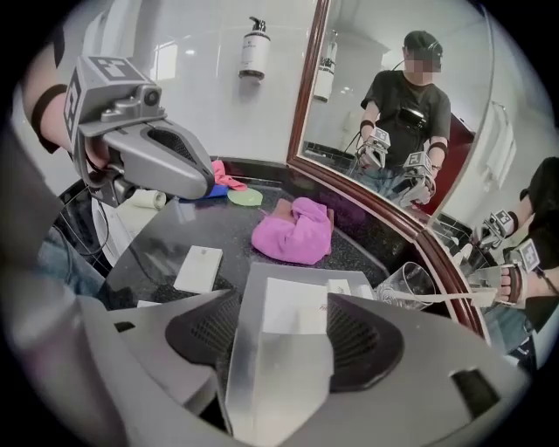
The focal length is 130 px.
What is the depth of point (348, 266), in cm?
25.5
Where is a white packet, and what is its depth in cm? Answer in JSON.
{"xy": [295, 306], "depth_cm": 13.6}
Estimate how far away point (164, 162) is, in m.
0.073
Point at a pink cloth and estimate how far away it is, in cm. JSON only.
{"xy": [295, 232], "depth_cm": 24.5}
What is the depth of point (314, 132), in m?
0.295
